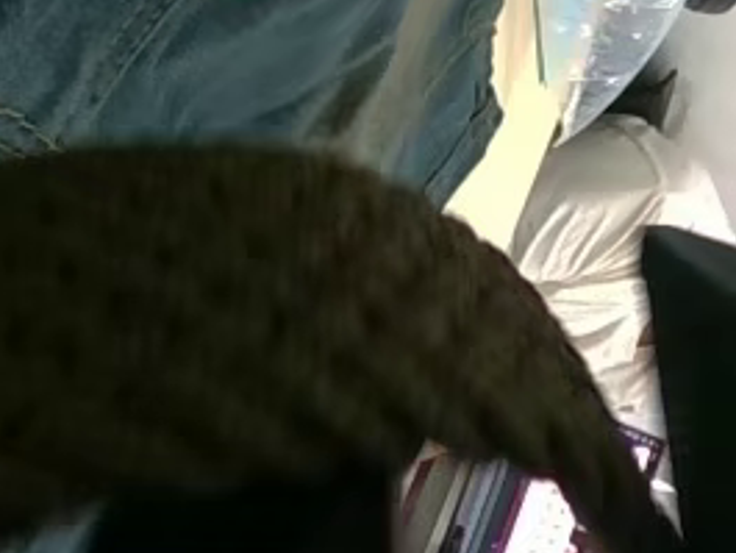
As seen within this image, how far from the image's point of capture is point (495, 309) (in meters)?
0.07

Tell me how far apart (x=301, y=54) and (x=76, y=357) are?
0.817ft

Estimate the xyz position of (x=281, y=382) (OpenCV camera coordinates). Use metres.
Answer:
(-0.005, 0.006, 0.065)

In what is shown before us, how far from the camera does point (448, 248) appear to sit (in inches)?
2.99

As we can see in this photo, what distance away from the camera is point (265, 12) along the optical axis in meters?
0.28

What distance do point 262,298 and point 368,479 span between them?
13mm

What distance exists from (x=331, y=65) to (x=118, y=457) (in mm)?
274

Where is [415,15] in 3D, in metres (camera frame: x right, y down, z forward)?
(0.016, -0.092, 0.383)

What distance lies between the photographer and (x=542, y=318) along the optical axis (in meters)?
0.08

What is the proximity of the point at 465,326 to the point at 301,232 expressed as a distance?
0.040 feet

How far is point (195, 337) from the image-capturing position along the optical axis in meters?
0.07

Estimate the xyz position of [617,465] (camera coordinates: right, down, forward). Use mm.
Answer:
(16, 12, 72)

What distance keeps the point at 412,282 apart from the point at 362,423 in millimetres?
11

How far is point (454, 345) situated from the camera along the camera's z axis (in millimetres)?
70

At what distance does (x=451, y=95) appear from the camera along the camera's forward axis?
463 mm

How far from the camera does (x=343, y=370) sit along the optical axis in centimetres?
6.6

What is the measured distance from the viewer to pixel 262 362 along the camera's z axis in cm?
6.5
